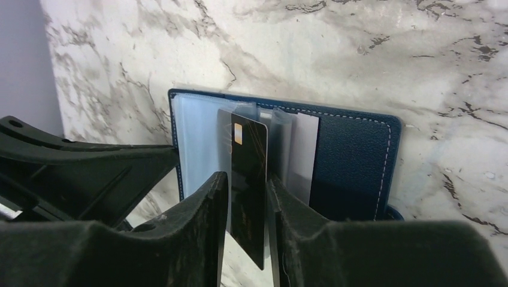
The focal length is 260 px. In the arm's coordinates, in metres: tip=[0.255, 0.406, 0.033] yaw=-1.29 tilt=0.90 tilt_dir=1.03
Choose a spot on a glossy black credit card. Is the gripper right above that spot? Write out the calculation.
Glossy black credit card: at (249, 131)
Where the gripper would land: (246, 177)
Gap right in the image ≈ 0.006 m
Gap up in the image ≈ 0.028 m
Image right, in the arm's axes = (cos(yaw), sin(yaw)) = (cos(-1.29), sin(-1.29)) = (0.277, -0.961)
Image up, in the arm's axes = (-sin(yaw), cos(yaw)) = (0.961, 0.277)
Move = gap right · image right + gap up · image up = 0.006 · (0.277, -0.961) + 0.028 · (0.961, 0.277) = (0.029, 0.002) m
New position = tip + move = (0.255, 0.406) + (0.029, 0.002) = (0.284, 0.408) m
Distance to move = √(0.029² + 0.002²) = 0.029 m
Lined up (within 0.02 m)? 0.029 ≥ 0.02, so no
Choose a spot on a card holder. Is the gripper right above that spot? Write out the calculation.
Card holder: at (359, 134)
Where the gripper would land: (246, 177)
Gap right in the image ≈ 0.057 m
Gap up in the image ≈ 0.030 m
Image right, in the arm's axes = (cos(yaw), sin(yaw)) = (cos(-1.29), sin(-1.29)) = (0.277, -0.961)
Image up, in the arm's axes = (-sin(yaw), cos(yaw)) = (0.961, 0.277)
Move = gap right · image right + gap up · image up = 0.057 · (0.277, -0.961) + 0.030 · (0.961, 0.277) = (0.045, -0.046) m
New position = tip + move = (0.255, 0.406) + (0.045, -0.046) = (0.300, 0.360) m
Distance to move = √(0.045² + (-0.046)²) = 0.064 m
Lined up (within 0.02 m)? 0.064 ≥ 0.02, so no
